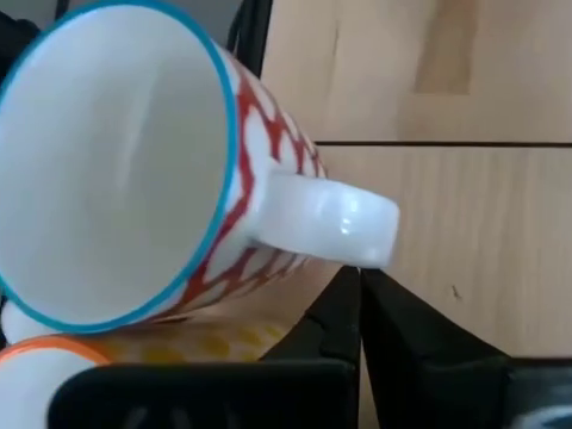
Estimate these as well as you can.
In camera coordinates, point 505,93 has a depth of 8 inches.
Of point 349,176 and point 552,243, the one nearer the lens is point 552,243.
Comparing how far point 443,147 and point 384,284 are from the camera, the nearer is point 384,284.
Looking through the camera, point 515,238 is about 7 inches away.
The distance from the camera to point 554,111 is 7 inches.
